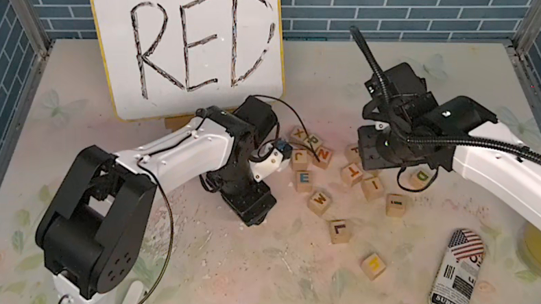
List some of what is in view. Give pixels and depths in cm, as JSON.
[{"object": "flag printed metal tin", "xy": [465, 250], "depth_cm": 87.6}, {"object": "wooden block purple L", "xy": [340, 231], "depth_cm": 89.7}, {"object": "wooden block brown W", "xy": [318, 200], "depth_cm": 93.7}, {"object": "wooden block brown I", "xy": [372, 187], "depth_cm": 96.0}, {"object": "wooden block green I", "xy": [395, 202], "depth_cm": 93.8}, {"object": "wooden block yellow letter", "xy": [372, 266], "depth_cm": 85.8}]
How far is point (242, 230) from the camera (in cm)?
92.9
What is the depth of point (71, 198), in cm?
52.2
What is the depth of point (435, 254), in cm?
90.2
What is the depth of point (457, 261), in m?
0.859
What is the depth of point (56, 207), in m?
0.524
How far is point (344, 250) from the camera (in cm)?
90.8
